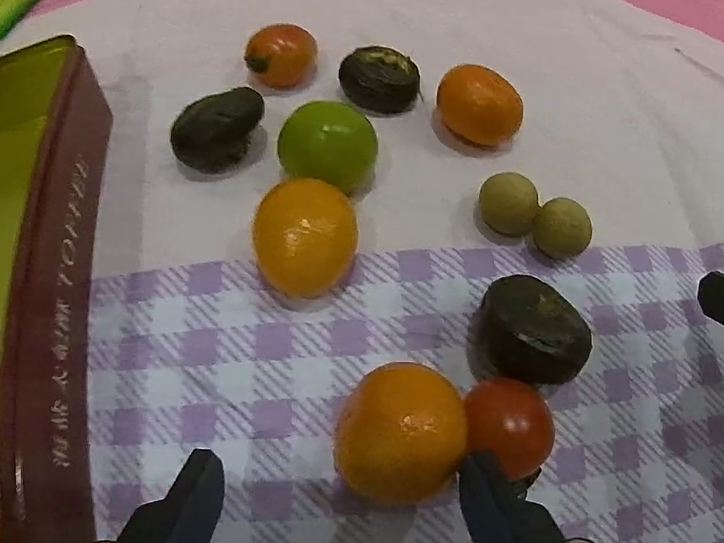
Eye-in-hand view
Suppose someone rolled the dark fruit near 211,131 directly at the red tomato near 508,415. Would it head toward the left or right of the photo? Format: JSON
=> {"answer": "right"}
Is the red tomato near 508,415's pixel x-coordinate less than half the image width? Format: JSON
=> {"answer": "no"}
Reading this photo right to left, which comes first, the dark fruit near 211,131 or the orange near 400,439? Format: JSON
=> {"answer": "the orange"}
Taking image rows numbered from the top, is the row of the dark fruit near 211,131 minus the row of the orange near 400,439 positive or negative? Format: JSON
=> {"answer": "negative"}
